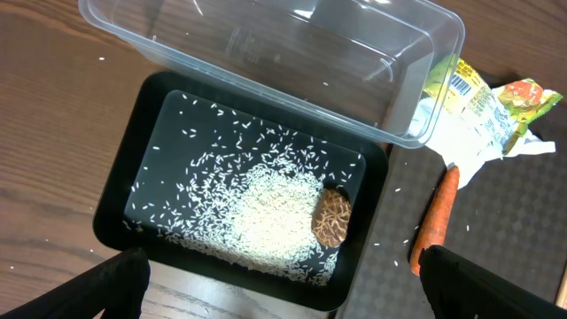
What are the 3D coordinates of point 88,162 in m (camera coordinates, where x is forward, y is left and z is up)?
(0.318, 0.221, -0.003)

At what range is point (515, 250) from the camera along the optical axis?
361 mm

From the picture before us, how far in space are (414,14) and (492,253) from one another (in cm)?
30.3

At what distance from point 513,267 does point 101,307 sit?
1.482 ft

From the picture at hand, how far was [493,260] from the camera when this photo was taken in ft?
1.173

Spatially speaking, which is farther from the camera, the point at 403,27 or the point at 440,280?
the point at 403,27

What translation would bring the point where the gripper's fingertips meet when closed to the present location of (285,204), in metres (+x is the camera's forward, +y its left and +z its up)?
(0.239, 0.000, -0.018)

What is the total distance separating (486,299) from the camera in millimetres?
66

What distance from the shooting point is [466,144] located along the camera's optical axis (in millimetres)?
339

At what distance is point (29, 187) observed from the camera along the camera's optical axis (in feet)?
1.022

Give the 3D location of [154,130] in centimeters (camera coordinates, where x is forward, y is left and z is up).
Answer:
(32.3, 14.8, 3.3)

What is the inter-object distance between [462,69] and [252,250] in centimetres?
32.0

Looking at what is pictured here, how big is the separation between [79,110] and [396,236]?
39.4cm

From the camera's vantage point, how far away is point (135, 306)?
88mm

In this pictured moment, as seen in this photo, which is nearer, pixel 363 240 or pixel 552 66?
pixel 363 240

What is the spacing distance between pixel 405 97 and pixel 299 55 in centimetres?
13.1

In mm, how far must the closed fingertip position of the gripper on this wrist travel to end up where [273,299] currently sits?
268

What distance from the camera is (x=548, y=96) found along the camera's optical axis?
33.3 centimetres

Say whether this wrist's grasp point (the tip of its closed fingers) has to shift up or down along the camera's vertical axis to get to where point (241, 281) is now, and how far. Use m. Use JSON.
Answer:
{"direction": "down", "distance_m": 0.100}

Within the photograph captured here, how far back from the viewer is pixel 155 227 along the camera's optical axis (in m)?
0.321

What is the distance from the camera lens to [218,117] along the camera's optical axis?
330 mm

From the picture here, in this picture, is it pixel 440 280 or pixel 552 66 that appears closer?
pixel 440 280

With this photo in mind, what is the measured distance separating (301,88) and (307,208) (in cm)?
14.2

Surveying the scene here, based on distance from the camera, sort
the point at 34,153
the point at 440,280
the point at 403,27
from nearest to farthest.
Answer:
1. the point at 440,280
2. the point at 403,27
3. the point at 34,153

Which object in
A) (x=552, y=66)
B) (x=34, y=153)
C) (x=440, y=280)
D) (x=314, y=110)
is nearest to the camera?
(x=440, y=280)

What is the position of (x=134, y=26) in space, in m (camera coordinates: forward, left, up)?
(0.327, 0.174, 0.153)

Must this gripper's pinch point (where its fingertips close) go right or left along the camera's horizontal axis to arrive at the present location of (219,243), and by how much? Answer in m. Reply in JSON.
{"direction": "left", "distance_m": 0.075}
